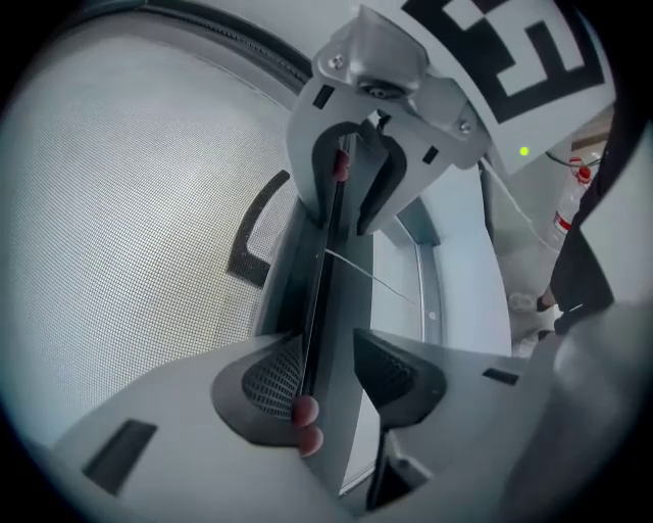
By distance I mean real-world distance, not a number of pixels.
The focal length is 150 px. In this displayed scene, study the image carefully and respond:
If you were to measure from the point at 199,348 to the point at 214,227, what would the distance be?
12.2cm

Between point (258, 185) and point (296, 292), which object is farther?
point (258, 185)

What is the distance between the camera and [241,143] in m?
0.181

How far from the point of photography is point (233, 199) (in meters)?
0.161

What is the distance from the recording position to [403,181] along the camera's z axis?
93 millimetres

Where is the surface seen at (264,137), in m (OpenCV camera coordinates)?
(-0.108, -0.210, 0.215)

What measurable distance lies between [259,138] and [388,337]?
317 millimetres

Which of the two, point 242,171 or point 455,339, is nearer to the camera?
point 242,171

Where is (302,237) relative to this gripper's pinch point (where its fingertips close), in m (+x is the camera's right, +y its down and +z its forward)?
(-0.030, -0.073, 0.026)

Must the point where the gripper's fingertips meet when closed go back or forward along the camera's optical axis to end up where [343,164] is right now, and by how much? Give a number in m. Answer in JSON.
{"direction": "forward", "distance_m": 0.024}

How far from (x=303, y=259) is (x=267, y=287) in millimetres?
38

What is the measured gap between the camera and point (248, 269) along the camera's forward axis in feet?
0.441

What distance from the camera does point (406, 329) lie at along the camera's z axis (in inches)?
20.03

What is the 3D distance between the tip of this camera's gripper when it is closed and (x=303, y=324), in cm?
2.9

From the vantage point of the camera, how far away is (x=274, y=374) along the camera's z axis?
0.073 meters

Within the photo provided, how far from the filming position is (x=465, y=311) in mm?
509

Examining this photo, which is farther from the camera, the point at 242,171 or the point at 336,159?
the point at 242,171

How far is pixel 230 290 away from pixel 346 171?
0.165m

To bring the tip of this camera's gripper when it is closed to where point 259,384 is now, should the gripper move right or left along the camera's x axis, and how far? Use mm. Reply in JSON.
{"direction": "left", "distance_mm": 40}

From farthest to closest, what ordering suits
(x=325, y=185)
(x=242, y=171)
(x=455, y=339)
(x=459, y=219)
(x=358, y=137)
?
(x=459, y=219)
(x=455, y=339)
(x=358, y=137)
(x=242, y=171)
(x=325, y=185)

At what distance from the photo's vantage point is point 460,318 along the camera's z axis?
511mm

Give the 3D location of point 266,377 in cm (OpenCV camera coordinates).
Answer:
(-3.1, 6.1, 6.5)

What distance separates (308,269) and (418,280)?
70.3 centimetres

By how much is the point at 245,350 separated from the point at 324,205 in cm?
12.4

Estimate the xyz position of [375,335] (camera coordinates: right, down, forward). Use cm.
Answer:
(3.4, 5.3, 9.9)

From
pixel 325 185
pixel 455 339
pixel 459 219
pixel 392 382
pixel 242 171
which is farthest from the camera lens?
pixel 459 219

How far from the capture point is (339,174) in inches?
5.39
